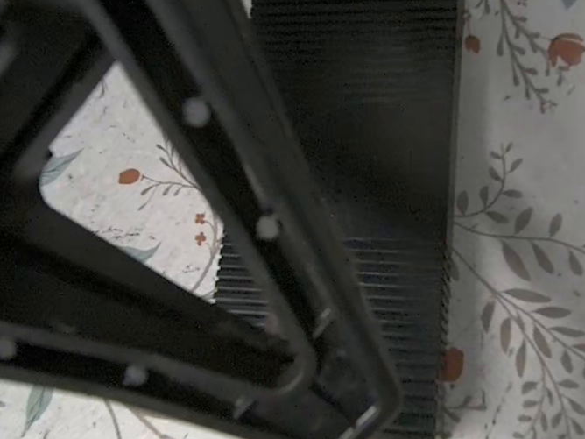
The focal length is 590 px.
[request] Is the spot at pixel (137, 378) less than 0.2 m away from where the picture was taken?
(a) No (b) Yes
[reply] b
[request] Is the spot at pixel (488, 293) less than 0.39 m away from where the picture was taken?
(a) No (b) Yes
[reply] b
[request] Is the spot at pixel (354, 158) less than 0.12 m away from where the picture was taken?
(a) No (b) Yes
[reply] a
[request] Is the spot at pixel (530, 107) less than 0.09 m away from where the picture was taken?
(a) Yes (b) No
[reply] b
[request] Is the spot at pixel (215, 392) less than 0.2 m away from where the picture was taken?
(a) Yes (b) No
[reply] a
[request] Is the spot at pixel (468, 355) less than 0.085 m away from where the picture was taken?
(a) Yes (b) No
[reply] b
